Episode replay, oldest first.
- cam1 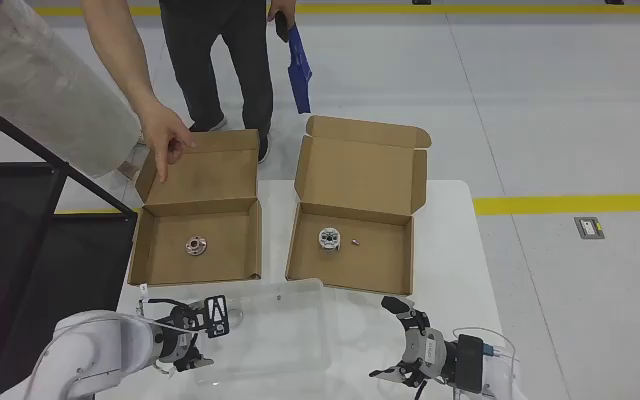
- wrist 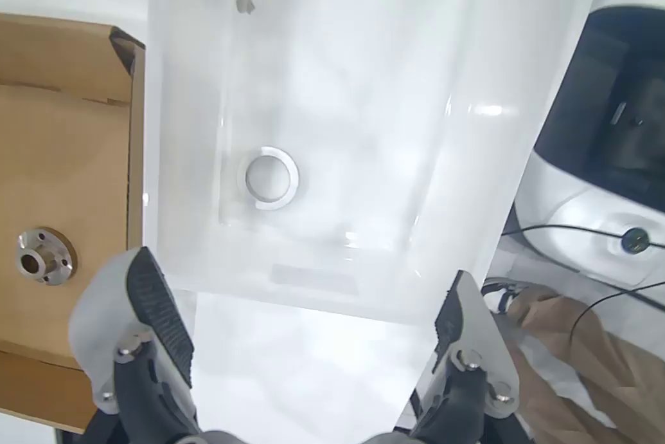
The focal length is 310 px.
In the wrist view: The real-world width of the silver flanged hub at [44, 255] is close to 5.5 cm.
